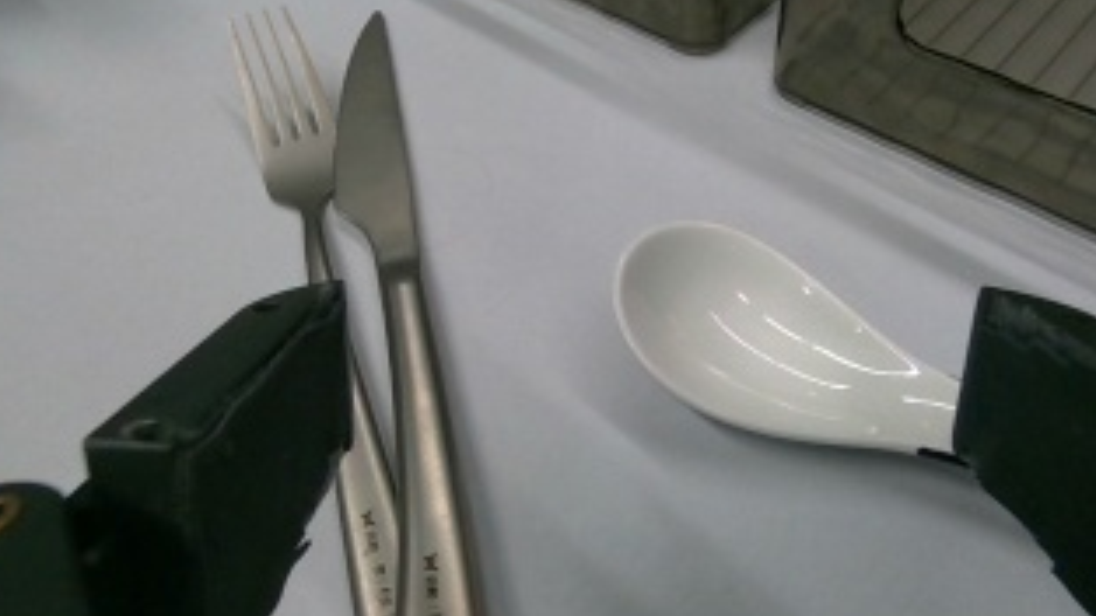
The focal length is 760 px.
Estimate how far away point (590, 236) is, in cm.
19.0
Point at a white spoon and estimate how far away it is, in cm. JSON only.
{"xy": [775, 344], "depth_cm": 15.3}
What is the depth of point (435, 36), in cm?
25.1
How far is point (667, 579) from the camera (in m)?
0.137
